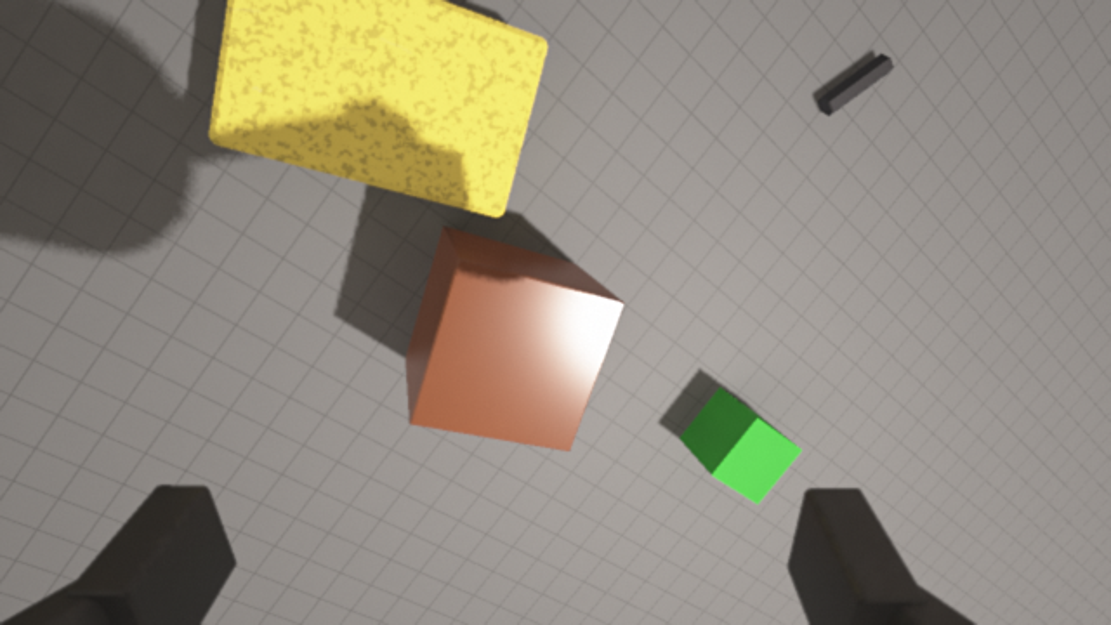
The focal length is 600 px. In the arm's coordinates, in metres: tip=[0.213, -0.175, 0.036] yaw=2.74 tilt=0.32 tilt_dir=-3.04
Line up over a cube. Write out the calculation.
Cube: at (506, 342)
Where the gripper would land: (461, 367)
Gap right in the image ≈ 0.015 m
Gap up in the image ≈ 0.006 m
Image right, in the arm's axes = (cos(yaw), sin(yaw)) = (cos(2.74), sin(2.74)) = (-0.920, 0.391)
Image up, in the arm's axes = (-sin(yaw), cos(yaw)) = (-0.391, -0.920)
Move = gap right × image right + gap up × image up = 0.015 × (-0.920, 0.391) + 0.006 × (-0.391, -0.920) = (-0.016, 0.000) m
New position = tip + move = (0.213, -0.175) + (-0.016, 0.000) = (0.197, -0.175) m
Distance to move = √((-0.016)² + 0.000²) = 0.016 m
Already lined up (within 0.02 m)? 0.016 < 0.02, so yes
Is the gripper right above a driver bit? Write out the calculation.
Driver bit: at (854, 84)
Where the gripper would land: (461, 367)
Gap right in the image ≈ 0.166 m
Gap up in the image ≈ 0.082 m
Image right, in the arm's axes = (cos(yaw), sin(yaw)) = (cos(2.74), sin(2.74)) = (-0.920, 0.391)
Image up, in the arm's axes = (-sin(yaw), cos(yaw)) = (-0.391, -0.920)
Move = gap right × image right + gap up × image up = 0.166 × (-0.920, 0.391) + 0.082 × (-0.391, -0.920) = (-0.185, -0.011) m
New position = tip + move = (0.213, -0.175) + (-0.185, -0.011) = (0.028, -0.186) m
Distance to move = √((-0.185)² + (-0.011)²) = 0.185 m
Lined up (within 0.02 m)? 0.185 ≥ 0.02, so no
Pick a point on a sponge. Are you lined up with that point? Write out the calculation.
Sponge: at (381, 94)
Where the gripper would land: (461, 367)
Gap right in the image ≈ -0.016 m
Gap up in the image ≈ 0.078 m
Image right, in the arm's axes = (cos(yaw), sin(yaw)) = (cos(2.74), sin(2.74)) = (-0.920, 0.391)
Image up, in the arm's axes = (-sin(yaw), cos(yaw)) = (-0.391, -0.920)
Move = gap right × image right + gap up × image up = -0.016 × (-0.920, 0.391) + 0.078 × (-0.391, -0.920) = (-0.016, -0.078) m
New position = tip + move = (0.213, -0.175) + (-0.016, -0.078) = (0.197, -0.253) m
Distance to move = √((-0.016)² + (-0.078)²) = 0.080 m
Lined up (within 0.02 m)? 0.080 ≥ 0.02, so no
